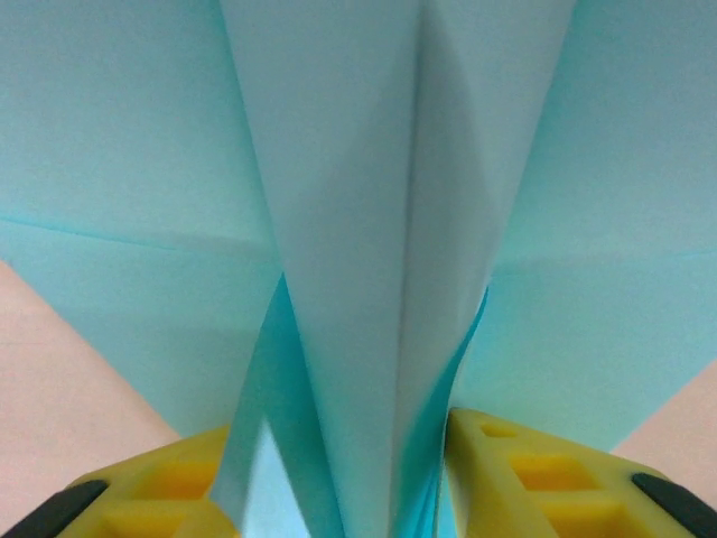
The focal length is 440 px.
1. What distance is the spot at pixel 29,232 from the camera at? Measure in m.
~0.092 m
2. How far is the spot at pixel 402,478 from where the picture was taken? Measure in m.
~0.087 m
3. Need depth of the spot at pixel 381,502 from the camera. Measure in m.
~0.089 m
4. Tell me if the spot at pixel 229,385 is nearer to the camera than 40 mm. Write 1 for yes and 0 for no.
0
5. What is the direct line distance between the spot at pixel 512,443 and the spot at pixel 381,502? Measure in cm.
~3.2 cm
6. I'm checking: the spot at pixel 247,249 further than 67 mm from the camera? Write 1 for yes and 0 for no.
1
